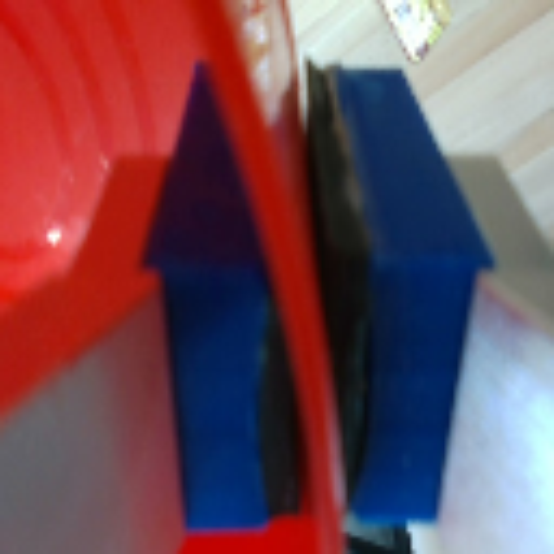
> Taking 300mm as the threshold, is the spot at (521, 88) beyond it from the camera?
Yes
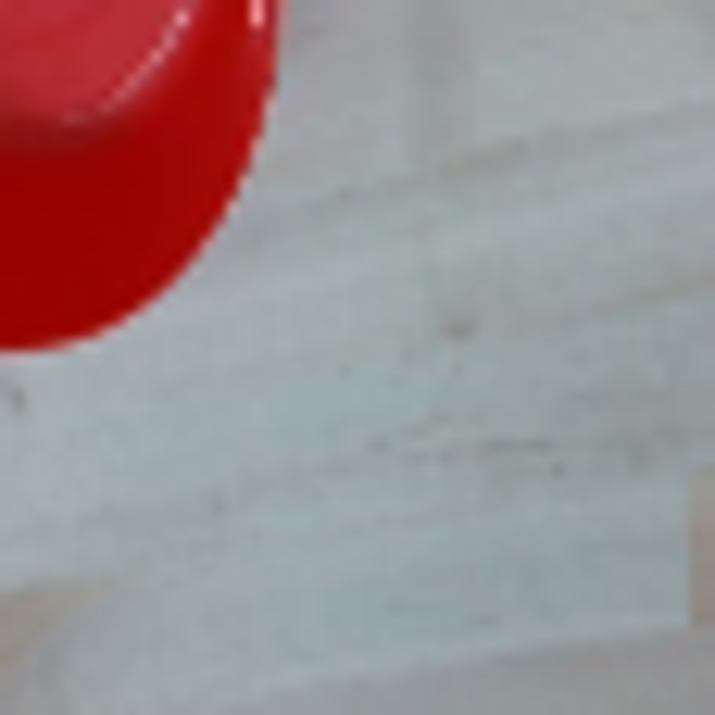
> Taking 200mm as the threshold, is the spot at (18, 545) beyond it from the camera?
Yes
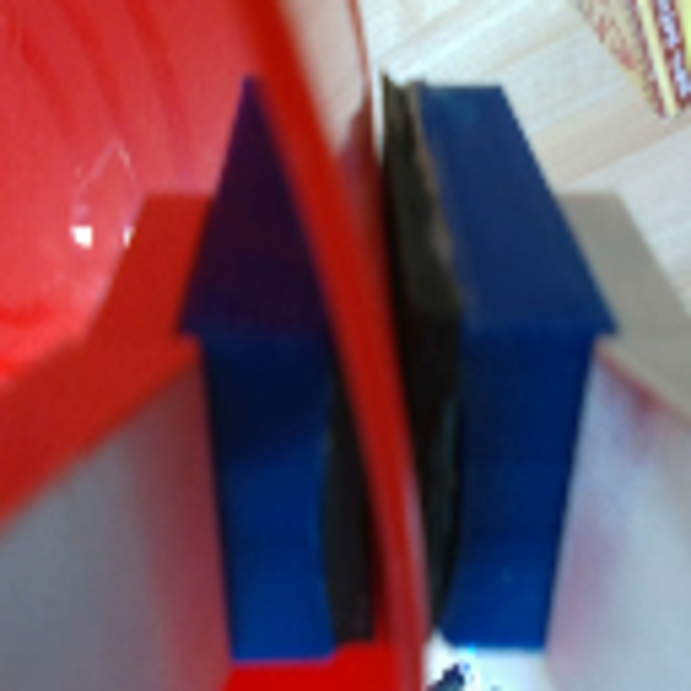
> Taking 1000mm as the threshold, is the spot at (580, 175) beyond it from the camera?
No
